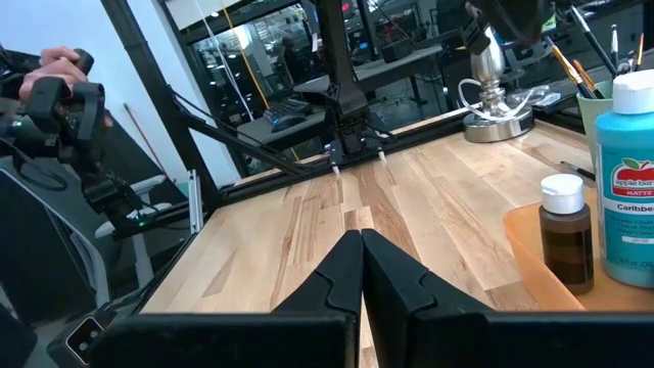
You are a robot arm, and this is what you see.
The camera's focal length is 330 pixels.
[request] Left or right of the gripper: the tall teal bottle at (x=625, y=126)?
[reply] Right
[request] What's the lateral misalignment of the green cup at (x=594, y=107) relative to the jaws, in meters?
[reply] Right: 0.275 m
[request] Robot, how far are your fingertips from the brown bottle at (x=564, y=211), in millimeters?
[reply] Approx. 213 mm
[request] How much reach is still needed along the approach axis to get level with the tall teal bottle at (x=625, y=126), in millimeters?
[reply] Approx. 122 mm
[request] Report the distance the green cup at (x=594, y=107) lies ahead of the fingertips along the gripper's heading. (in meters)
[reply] Approx. 0.273 m
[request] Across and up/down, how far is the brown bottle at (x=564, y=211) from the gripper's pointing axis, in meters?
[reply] Right: 0.162 m and down: 0.050 m
